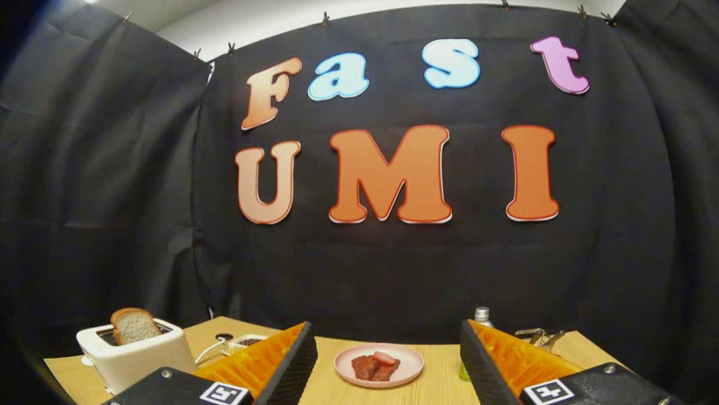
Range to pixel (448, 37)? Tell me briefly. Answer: The camera's distance to pixel (448, 37) comes out to 79.4 cm.
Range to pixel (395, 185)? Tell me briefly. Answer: The camera's distance to pixel (395, 185) comes out to 80.5 cm.
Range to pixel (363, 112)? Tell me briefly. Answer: The camera's distance to pixel (363, 112) comes out to 87.9 cm.
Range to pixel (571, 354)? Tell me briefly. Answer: The camera's distance to pixel (571, 354) comes out to 41.3 cm.
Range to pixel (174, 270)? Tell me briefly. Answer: The camera's distance to pixel (174, 270) comes out to 98.4 cm.
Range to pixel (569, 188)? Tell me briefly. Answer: The camera's distance to pixel (569, 188) comes out to 62.1 cm.
